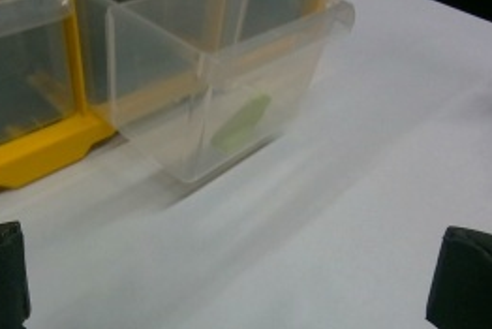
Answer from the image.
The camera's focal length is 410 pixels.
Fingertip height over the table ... 0.097 m
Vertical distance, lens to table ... 0.185 m
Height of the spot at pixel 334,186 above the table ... 0.000 m
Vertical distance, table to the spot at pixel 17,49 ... 0.076 m
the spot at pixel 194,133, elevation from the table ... 0.059 m
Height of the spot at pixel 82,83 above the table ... 0.046 m
